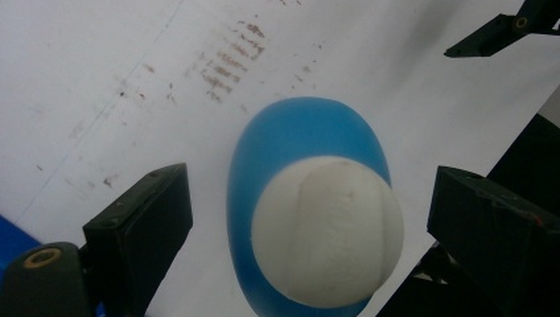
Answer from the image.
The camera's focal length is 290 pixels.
What is the distance between the camera and the blue bottle located at (x=291, y=140)?
[A] 7.5cm
[B] 10.8cm
A

Along the viewing direction, how far away is the spot at pixel (x=56, y=270)?
[A] 10.5cm
[B] 39.7cm
[C] 20.4cm
[D] 5.4cm
D

How much farther off is the spot at pixel (x=81, y=135) than the spot at pixel (x=494, y=213)?
[A] 4.2cm
[B] 17.2cm
[C] 8.5cm
B

From the camera, how far is the spot at pixel (x=540, y=78)?
[A] 25.2cm
[B] 11.7cm
A

